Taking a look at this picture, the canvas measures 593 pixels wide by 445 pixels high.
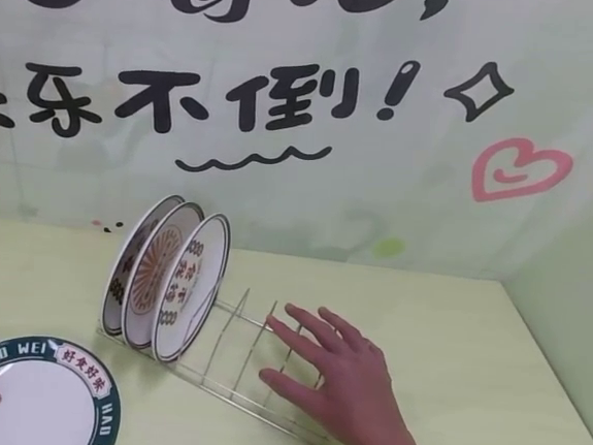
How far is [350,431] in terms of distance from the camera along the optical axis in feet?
1.681

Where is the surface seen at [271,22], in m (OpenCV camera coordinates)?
(-0.024, -0.229, 0.501)

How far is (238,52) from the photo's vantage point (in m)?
0.523

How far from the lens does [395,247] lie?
0.810m

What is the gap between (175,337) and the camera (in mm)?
592

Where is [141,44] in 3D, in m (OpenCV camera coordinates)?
(-0.165, -0.212, 0.496)

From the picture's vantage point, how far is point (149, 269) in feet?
1.854

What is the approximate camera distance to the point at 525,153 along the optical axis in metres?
0.697

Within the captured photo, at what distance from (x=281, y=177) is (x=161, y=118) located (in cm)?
19.5

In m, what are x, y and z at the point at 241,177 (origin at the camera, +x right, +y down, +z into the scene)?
(-0.076, -0.068, 0.680)

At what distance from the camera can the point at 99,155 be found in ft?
2.010

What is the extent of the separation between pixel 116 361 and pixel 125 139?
30.5cm

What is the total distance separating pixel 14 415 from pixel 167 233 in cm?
28.4

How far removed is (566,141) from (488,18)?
22.1 centimetres

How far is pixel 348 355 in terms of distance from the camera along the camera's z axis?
554 millimetres

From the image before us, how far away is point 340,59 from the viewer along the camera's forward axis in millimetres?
566
